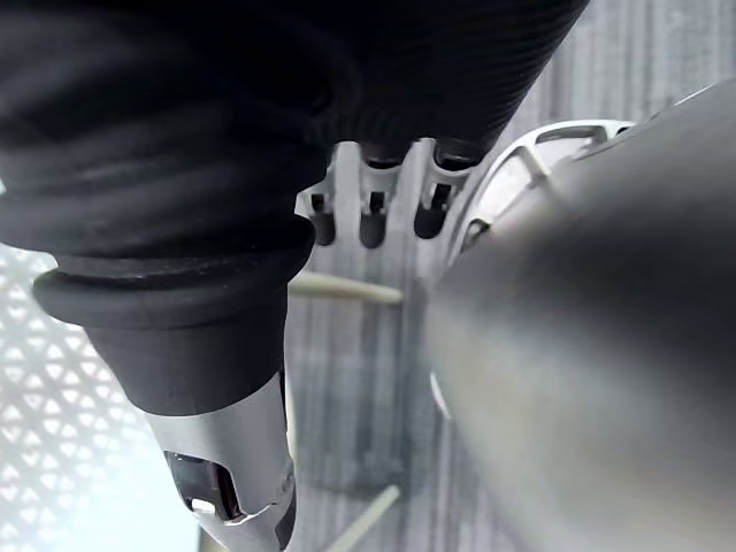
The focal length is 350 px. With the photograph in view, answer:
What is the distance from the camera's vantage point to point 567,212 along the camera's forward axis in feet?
0.478

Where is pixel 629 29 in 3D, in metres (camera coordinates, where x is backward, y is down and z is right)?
(-0.512, -0.394, 0.410)

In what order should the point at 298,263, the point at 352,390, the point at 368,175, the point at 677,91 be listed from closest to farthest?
the point at 298,263 < the point at 368,175 < the point at 677,91 < the point at 352,390

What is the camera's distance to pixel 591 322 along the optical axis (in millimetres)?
110

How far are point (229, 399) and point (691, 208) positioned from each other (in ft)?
0.428

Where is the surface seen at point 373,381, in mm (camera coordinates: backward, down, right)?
(-684, 181, 29)

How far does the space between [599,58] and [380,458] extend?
77.6cm

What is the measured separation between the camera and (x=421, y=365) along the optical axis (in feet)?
2.095

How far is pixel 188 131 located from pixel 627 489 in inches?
5.03

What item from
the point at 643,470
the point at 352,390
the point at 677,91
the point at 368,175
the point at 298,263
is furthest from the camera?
the point at 352,390

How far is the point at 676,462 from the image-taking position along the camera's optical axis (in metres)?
0.082

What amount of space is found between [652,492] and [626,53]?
0.677m

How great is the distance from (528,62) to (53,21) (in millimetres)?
72

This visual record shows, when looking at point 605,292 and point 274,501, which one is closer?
point 274,501

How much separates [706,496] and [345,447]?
2.299 feet

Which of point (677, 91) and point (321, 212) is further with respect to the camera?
point (677, 91)

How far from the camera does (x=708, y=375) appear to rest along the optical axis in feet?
0.260

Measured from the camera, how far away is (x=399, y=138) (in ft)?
0.234

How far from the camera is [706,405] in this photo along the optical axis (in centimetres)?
7.8

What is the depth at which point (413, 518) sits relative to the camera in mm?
641

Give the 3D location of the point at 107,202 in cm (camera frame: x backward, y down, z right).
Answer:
(-4.5, -1.1, -3.2)

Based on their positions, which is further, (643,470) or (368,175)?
(368,175)

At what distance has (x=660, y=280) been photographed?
0.317ft
